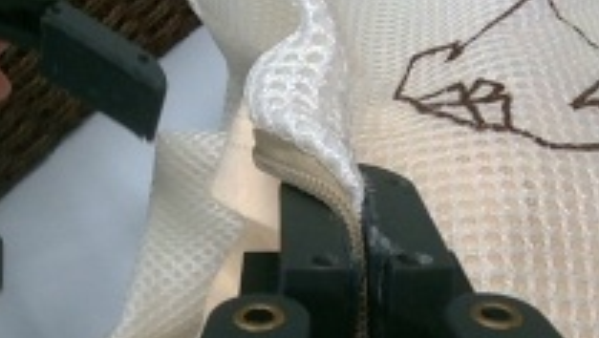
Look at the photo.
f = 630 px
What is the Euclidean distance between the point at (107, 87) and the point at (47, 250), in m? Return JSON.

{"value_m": 0.184}

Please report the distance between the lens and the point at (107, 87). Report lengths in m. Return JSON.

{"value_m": 0.175}

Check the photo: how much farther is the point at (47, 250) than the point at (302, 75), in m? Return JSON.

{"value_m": 0.210}

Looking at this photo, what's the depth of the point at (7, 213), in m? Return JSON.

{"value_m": 0.361}

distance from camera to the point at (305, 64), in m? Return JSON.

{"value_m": 0.122}

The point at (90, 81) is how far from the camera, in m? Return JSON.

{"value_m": 0.177}

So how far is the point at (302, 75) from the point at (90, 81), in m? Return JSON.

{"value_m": 0.084}

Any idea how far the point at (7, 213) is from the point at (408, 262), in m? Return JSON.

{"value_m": 0.334}

